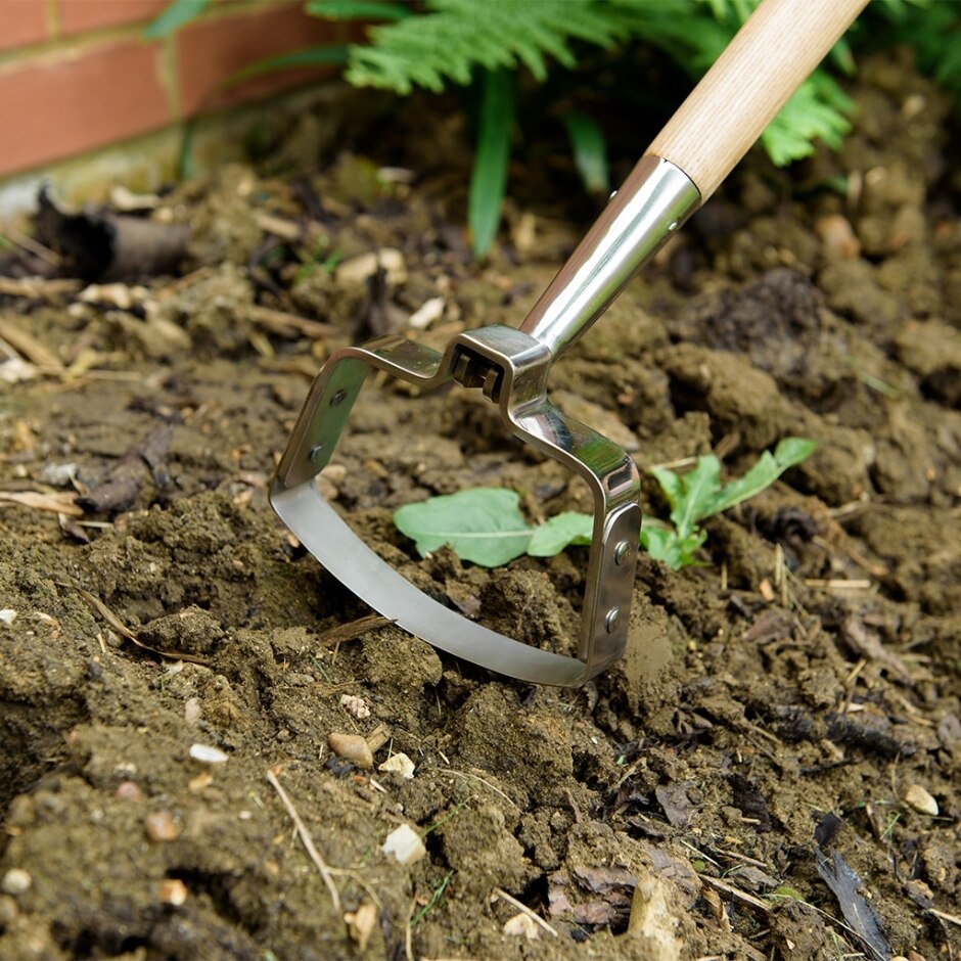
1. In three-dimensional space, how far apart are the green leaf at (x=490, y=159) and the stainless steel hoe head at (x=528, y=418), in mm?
421mm
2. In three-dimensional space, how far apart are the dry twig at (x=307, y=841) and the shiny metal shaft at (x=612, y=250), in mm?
258mm
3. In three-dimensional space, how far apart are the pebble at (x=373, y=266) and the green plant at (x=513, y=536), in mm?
274mm
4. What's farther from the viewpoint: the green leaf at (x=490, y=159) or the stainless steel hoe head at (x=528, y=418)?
the green leaf
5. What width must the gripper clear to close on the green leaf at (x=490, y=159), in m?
0.020m
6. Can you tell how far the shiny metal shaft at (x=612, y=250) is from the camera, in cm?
66.6cm
